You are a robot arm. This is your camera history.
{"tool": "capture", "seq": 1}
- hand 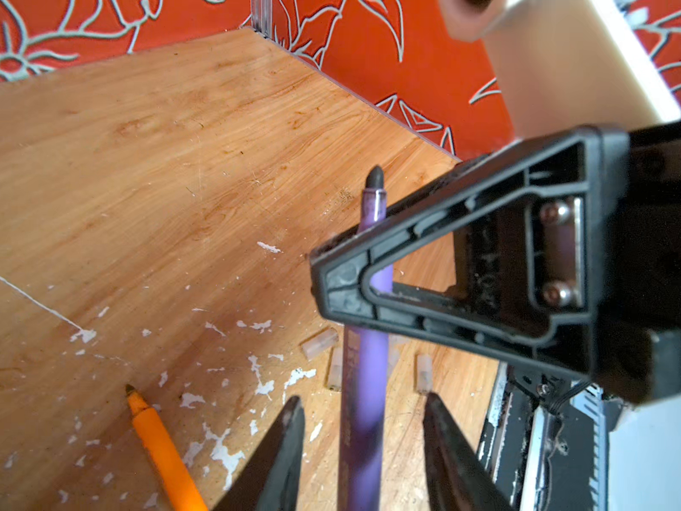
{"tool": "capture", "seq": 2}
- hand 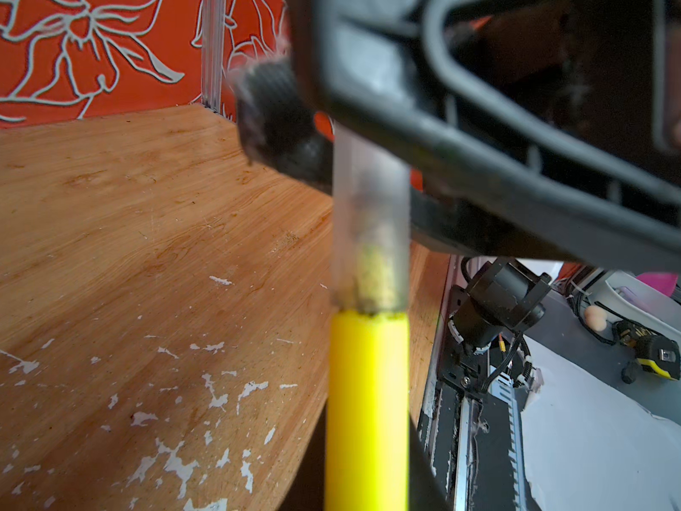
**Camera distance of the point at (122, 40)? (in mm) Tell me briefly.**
565 mm.

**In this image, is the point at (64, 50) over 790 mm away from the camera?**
no

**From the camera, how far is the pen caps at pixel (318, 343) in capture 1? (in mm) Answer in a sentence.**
It's roughly 288 mm from the lens.

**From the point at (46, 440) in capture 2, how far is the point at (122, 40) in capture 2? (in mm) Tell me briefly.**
640 mm

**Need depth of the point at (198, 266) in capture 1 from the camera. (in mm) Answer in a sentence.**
It's 319 mm away.

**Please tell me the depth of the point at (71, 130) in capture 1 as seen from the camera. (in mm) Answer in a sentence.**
I'd say 382 mm.

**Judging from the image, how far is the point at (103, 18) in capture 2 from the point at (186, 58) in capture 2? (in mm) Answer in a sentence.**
I'd say 180 mm.

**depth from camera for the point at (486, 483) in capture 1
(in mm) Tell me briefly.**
Roughly 61 mm from the viewpoint.

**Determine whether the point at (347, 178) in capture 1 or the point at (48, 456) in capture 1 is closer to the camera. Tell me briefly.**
The point at (48, 456) in capture 1.

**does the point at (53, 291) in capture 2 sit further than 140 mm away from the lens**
yes

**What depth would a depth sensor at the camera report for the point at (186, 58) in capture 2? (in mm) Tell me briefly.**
Somewhere near 689 mm.

